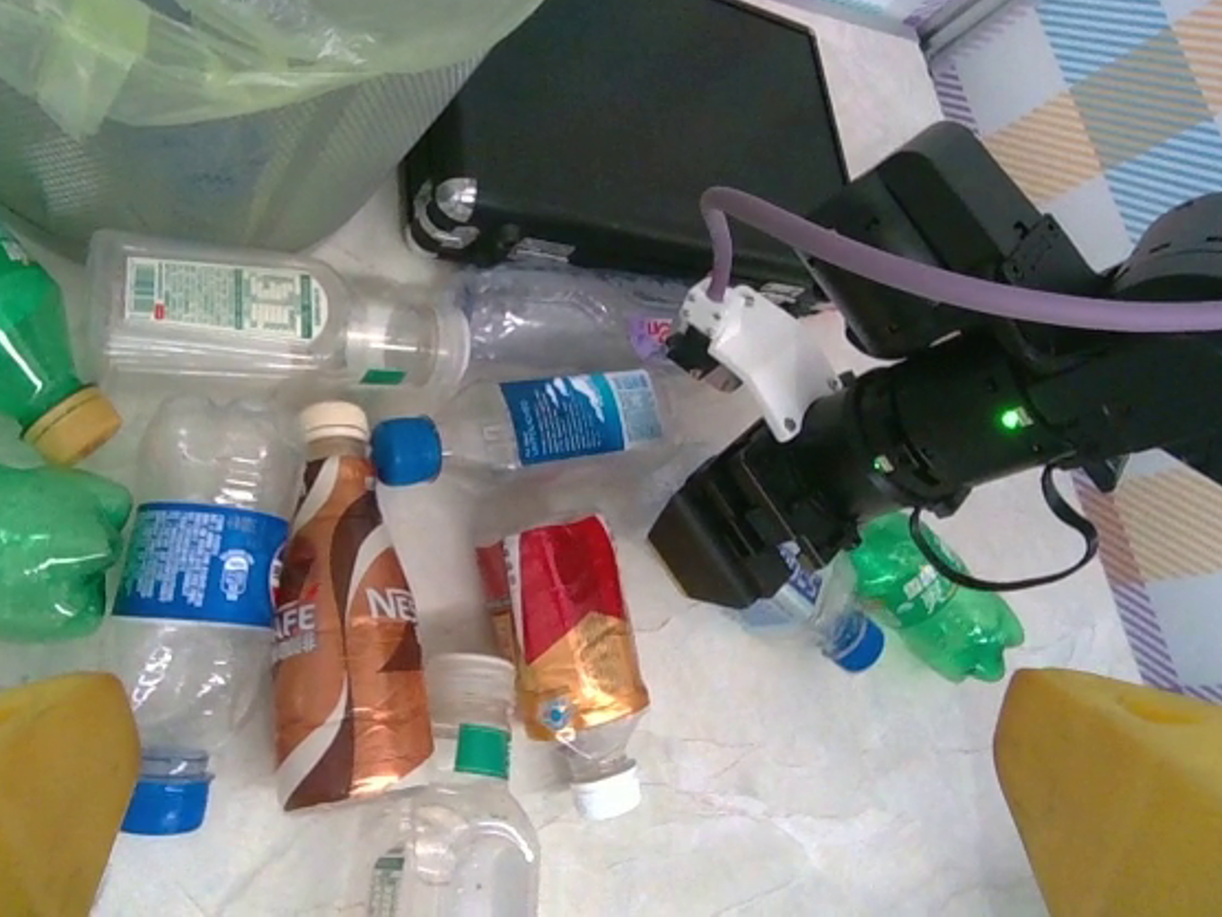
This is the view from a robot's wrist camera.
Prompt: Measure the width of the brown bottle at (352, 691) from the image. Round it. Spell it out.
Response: five centimetres

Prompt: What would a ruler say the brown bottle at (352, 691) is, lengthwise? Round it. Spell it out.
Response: sixteen centimetres

